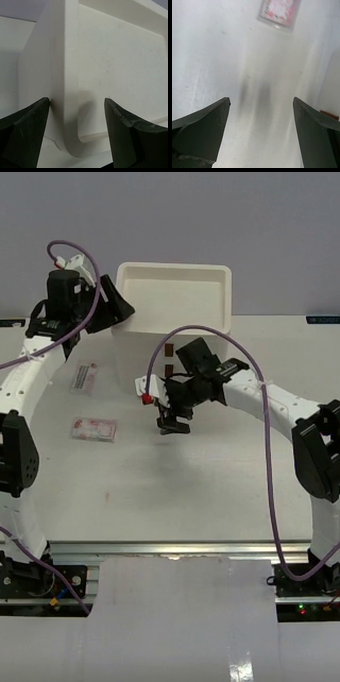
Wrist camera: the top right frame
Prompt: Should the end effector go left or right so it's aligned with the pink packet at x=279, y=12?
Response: right

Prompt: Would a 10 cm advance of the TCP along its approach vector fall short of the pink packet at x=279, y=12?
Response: yes

